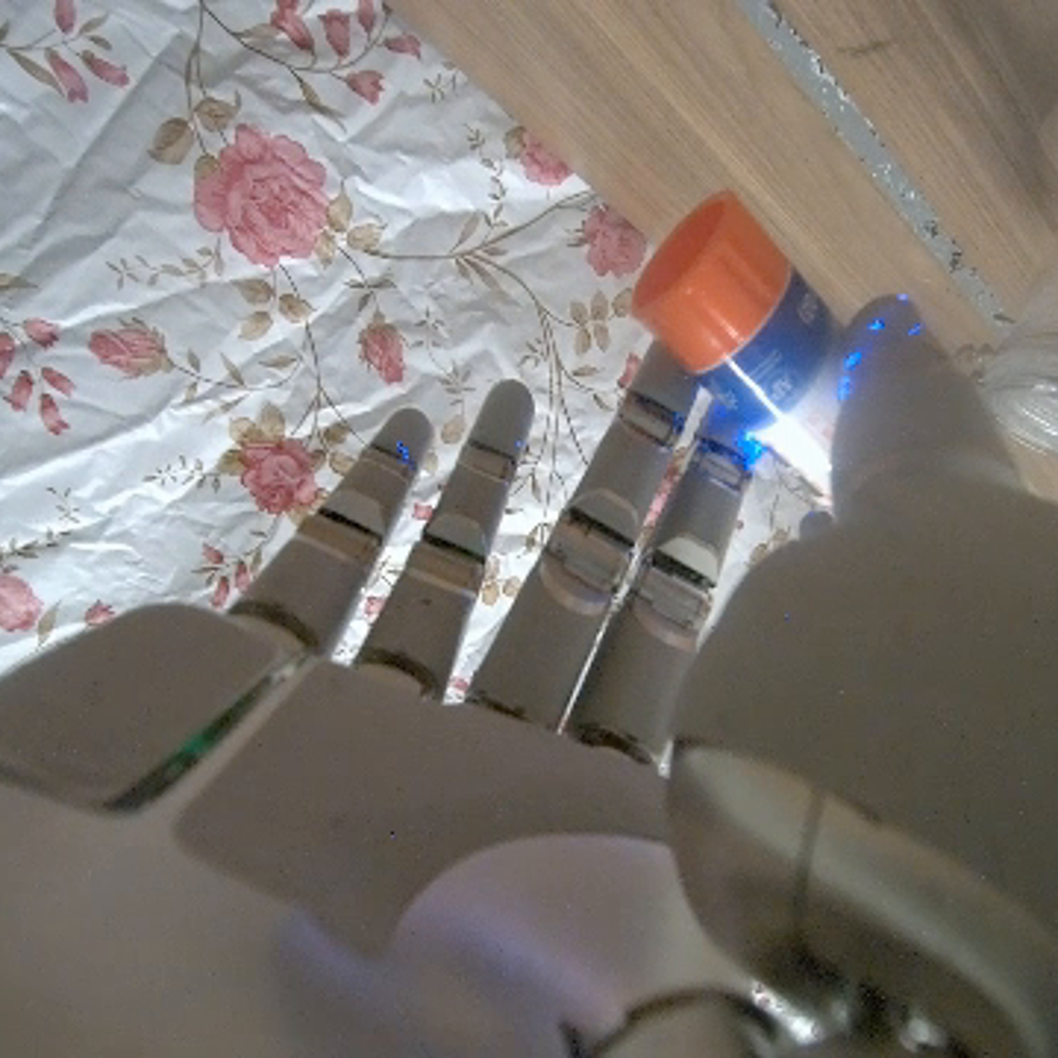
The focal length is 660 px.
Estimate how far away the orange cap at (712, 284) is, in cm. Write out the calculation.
Real size ~ 2.3 cm
Opposite edges: (667, 237), (756, 331)
Size in the image = sqrt((756 - 667)**2 + (331 - 237)**2) = 129 px
Depth = focal length * real size / size in the image = 660 * 2.3 / 129 = 11.8 cm
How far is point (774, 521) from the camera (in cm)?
67.6
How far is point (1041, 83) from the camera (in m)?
0.234
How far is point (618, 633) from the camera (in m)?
0.122
